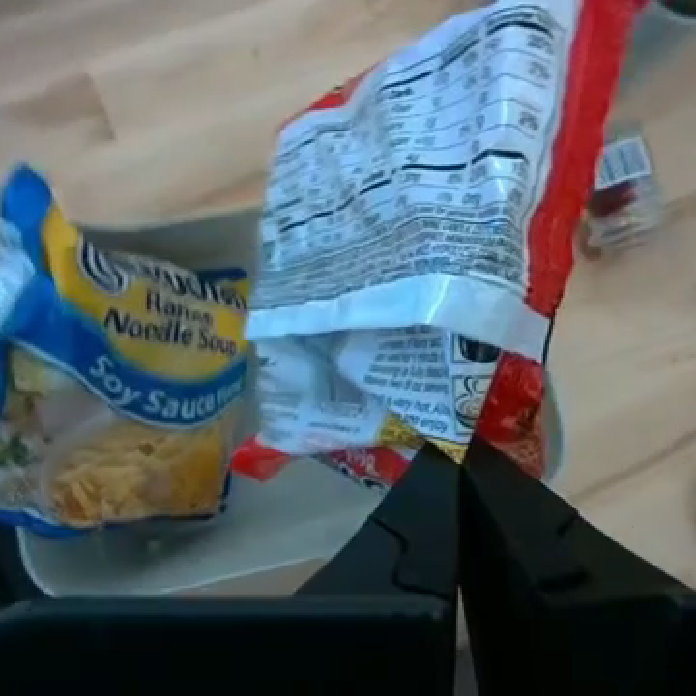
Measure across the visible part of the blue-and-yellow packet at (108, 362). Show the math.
Actual size ~ 9.9 cm
Endpoints: (64, 536), (136, 253)
Apparent size = sqrt((136 - 64)**2 + (536 - 253)**2) = 292 px
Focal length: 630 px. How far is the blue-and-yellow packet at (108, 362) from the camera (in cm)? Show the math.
Distance = focal length * actual size / apparent size = 630 * 9.9 / 292 = 21.4 cm
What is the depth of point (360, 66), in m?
0.325
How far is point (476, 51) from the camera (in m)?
0.101
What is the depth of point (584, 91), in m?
0.096
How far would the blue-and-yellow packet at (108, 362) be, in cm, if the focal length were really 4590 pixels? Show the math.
Distance = focal length * actual size / apparent size = 4590 * 9.9 / 292 = 155.6 cm
